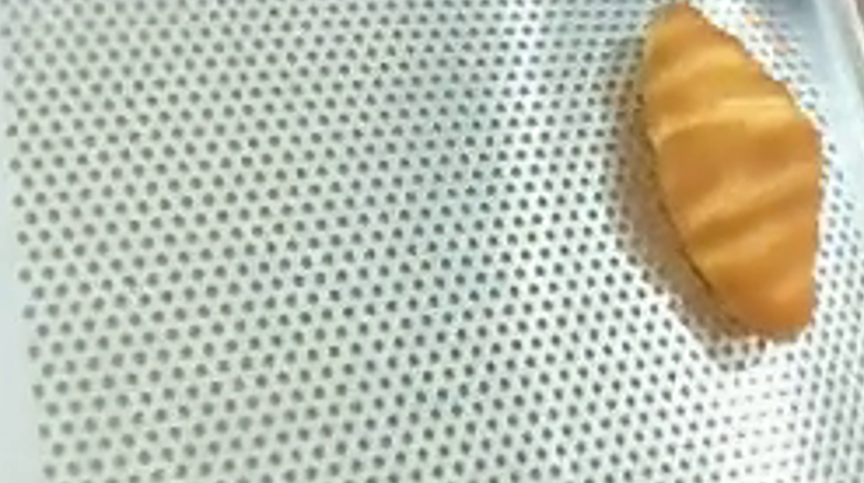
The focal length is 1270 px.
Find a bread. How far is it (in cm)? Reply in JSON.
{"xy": [736, 145], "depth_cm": 48.3}
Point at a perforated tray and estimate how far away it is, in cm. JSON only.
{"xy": [330, 344], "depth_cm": 45.3}
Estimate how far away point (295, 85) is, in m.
0.482
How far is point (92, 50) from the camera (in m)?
0.459
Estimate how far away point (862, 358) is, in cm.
52.6
